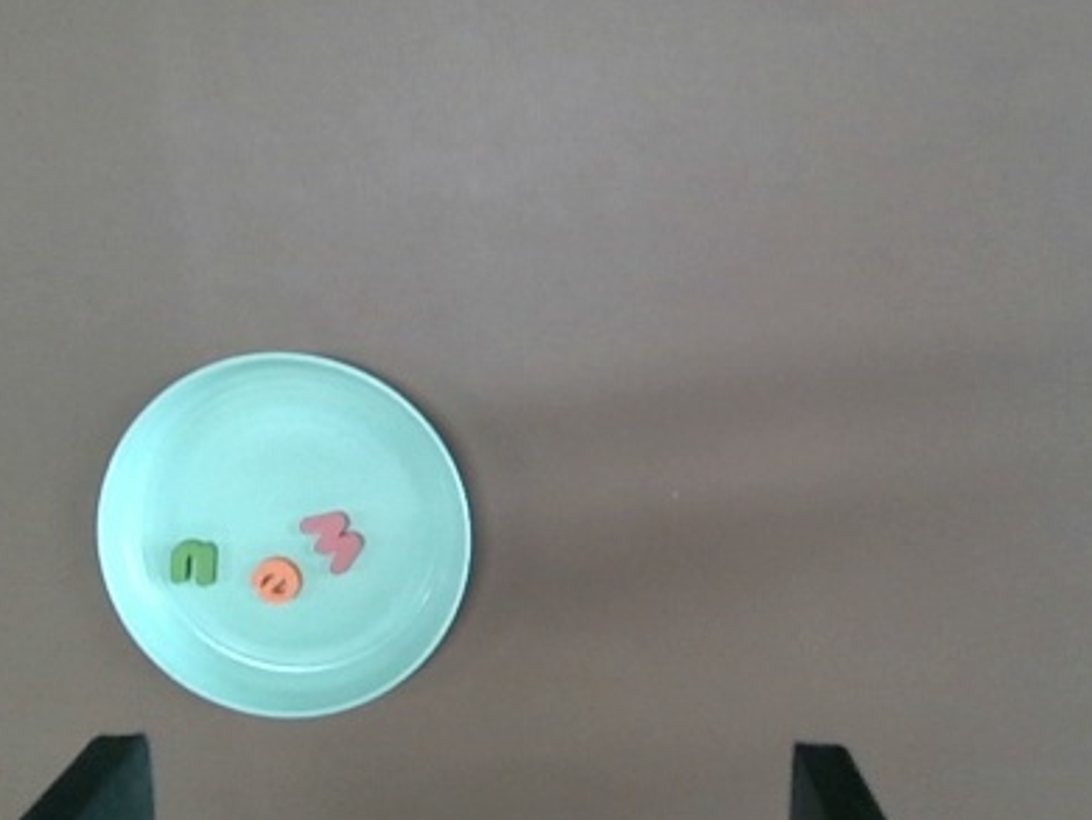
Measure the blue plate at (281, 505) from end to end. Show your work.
True size ≈ 19.7 cm
Endpoints: (99, 534), (469, 534)
Size in pixels = 469 − 99 = 370 px
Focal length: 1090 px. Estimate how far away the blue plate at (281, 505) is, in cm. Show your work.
Depth = focal length × true size / size in pixels = 1090 × 19.7 / 370 = 58.0 cm
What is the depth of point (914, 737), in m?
0.607
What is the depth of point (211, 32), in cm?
56.9
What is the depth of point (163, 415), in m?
0.572
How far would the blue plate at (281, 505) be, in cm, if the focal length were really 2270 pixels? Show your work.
Depth = focal length × true size / size in pixels = 2270 × 19.7 / 370 = 120.9 cm
